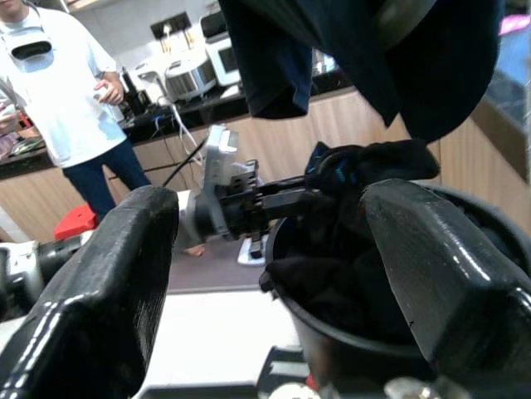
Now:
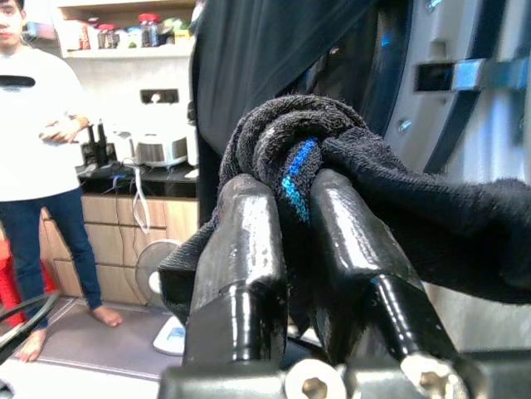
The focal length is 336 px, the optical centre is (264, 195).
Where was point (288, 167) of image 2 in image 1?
moved
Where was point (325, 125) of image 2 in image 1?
moved
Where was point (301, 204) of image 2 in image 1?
moved
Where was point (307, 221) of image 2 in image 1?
moved
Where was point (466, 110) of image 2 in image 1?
out of view
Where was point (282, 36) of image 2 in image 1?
out of view
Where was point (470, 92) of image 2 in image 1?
out of view
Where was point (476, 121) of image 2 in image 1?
out of view
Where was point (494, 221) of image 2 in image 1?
on the gripper
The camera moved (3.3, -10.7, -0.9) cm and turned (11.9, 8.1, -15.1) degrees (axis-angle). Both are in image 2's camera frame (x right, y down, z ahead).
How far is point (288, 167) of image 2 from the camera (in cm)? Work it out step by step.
Same point in image 1: it moved, so can't triangulate
Depth by eye ≈ 8.3 cm
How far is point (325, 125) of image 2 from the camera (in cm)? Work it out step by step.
Same point in image 1: it moved, so can't triangulate
Depth by eye ≈ 9.0 cm
